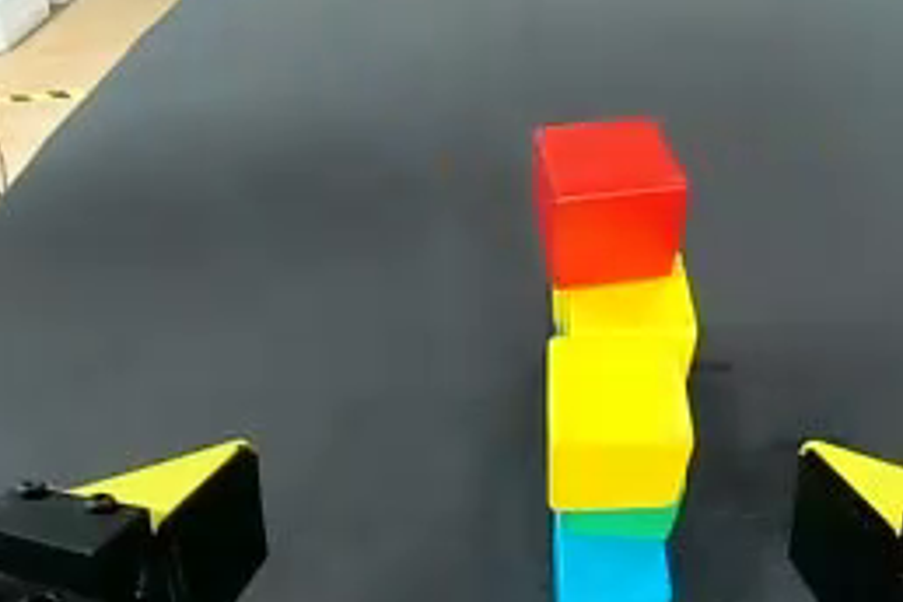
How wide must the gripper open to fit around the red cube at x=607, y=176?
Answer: Probably around 3.3 cm.
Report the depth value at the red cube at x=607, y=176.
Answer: 17.0 cm.
